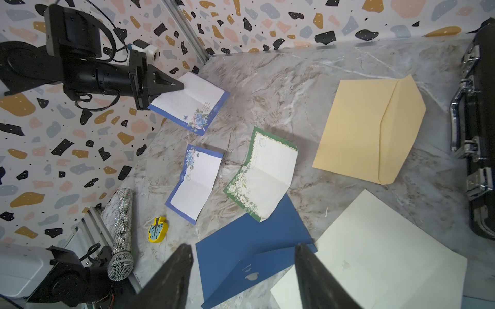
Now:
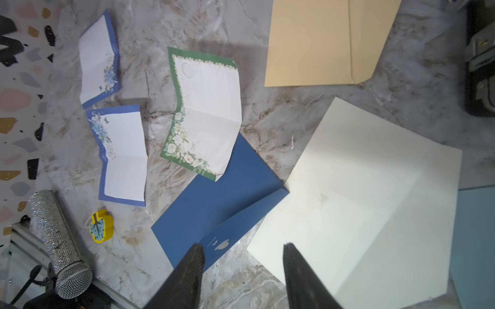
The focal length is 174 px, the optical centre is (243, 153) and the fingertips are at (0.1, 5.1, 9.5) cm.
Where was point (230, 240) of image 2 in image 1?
[259, 276]
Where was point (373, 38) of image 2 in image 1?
[396, 158]
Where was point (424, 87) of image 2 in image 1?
[436, 202]
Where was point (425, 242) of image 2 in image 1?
out of view
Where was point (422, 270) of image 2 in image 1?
out of view
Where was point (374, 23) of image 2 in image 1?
[397, 149]
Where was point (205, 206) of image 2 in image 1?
[245, 240]
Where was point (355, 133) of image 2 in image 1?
[379, 220]
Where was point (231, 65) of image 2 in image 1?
[294, 147]
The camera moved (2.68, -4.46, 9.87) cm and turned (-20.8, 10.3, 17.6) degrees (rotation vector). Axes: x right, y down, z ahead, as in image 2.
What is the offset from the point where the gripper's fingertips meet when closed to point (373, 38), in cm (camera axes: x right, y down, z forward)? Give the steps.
In image 1: (396, 158)
Lens distortion: small
Without the rotation = (396, 158) rotated by (20.8, -10.3, -17.6) degrees = (345, 55)
Disparity in x = 345 - 373 = -28 px
Pixels from centre = 345 - 243 = 102 px
Depth = (focal length * move right - pixels from centre * move ahead) / disparity = (174 * 2.68 - 102 * 9.87) / (-28) = (466.32 - 1006.74) / (-28) = -540.42 / (-28) = 19.3 cm
Right of the camera ≈ 14.4 cm
Down from the camera ≈ -11.9 cm
From the fingertips = (right, down, depth) - fingertips = (14.4, -11.9, 19.3) - (0.1, 5.1, 9.5) = (14.3, -17.0, 9.8) cm
Between the fingers? no
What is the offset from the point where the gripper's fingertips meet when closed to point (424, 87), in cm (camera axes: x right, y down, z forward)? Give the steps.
In image 1: (436, 202)
Lens distortion: small
Without the rotation = (436, 202) rotated by (20.8, -10.3, -17.6) degrees = (377, 88)
Disparity in x = 377 - 424 = -47 px
Pixels from centre = 377 - 243 = 134 px
Depth = (focal length * move right - pixels from centre * move ahead) / disparity = (174 * 2.68 - 134 * 9.87) / (-47) = (466.32 - 1322.58) / (-47) = -856.26 / (-47) = 18.2 cm
Right of the camera ≈ 19.0 cm
Down from the camera ≈ -6.5 cm
From the fingertips = (right, down, depth) - fingertips = (19.0, -6.5, 18.2) - (0.1, 5.1, 9.5) = (18.9, -11.6, 8.7) cm
Between the fingers? no
